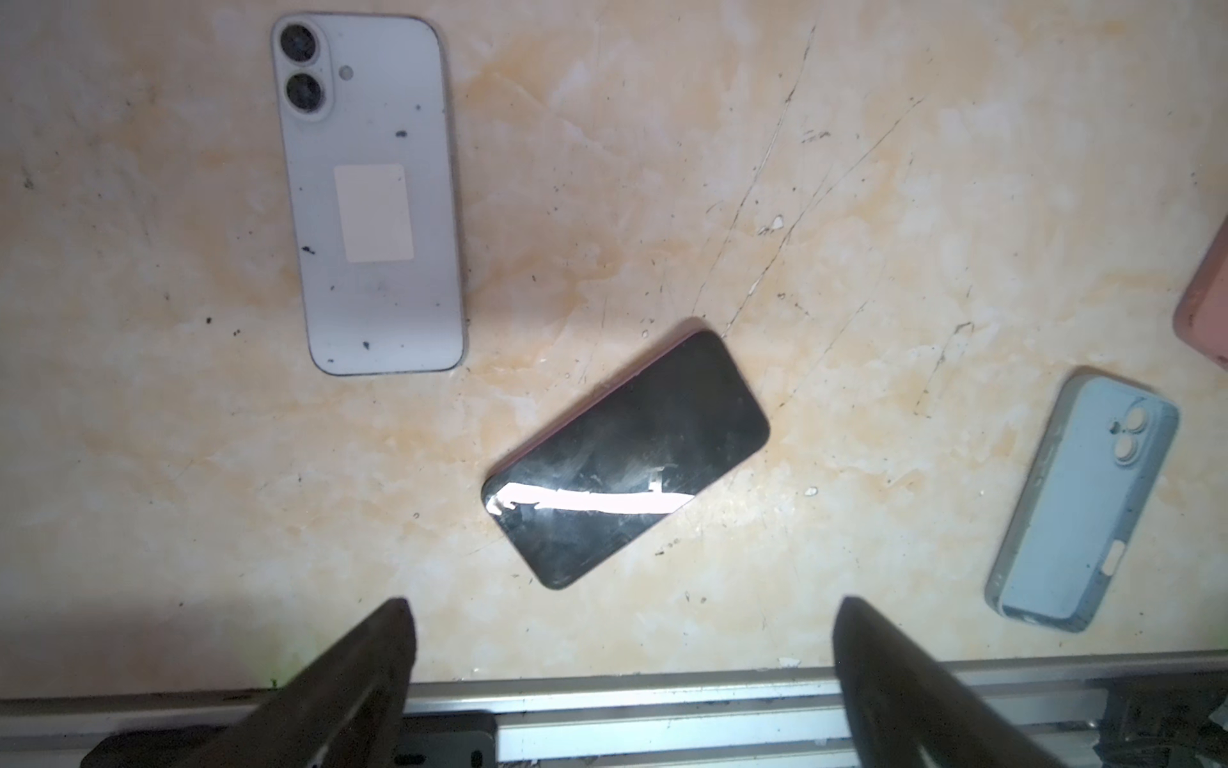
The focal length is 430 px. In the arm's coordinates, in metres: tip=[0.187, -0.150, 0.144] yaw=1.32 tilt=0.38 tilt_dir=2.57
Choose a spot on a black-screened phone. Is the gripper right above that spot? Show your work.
Black-screened phone: at (624, 458)
Going straight down, the gripper lands at: (586, 457)
Error right in the image ≈ 0.019 m
Error up in the image ≈ -0.001 m
Image right, in the arm's axes = (cos(yaw), sin(yaw)) = (cos(1.32), sin(1.32)) = (0.248, 0.969)
Image up, in the arm's axes = (-sin(yaw), cos(yaw)) = (-0.969, 0.248)
Move = error right * image right + error up * image up = 0.019 * (0.248, 0.969) + (-0.001) * (-0.969, 0.248) = (0.006, 0.018) m
Goal = tip + move = (0.187, -0.150) + (0.006, 0.018) = (0.193, -0.132) m
Distance to move = sqrt(0.006^2 + 0.018^2) = 0.019 m
Lined up (within 0.02 m)? 0.019 < 0.02, so yes
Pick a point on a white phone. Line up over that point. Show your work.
White phone: at (371, 199)
Going straight down, the gripper lands at: (586, 457)
Error right in the image ≈ -0.097 m
Error up in the image ≈ 0.116 m
Image right, in the arm's axes = (cos(yaw), sin(yaw)) = (cos(1.32), sin(1.32)) = (0.248, 0.969)
Image up, in the arm's axes = (-sin(yaw), cos(yaw)) = (-0.969, 0.248)
Move = error right * image right + error up * image up = -0.097 * (0.248, 0.969) + 0.116 * (-0.969, 0.248) = (-0.136, -0.065) m
Goal = tip + move = (0.187, -0.150) + (-0.136, -0.065) = (0.051, -0.215) m
Distance to move = sqrt((-0.136)^2 + (-0.065)^2) = 0.151 m
Lined up already (within 0.02 m)? 0.151 >= 0.02, so no
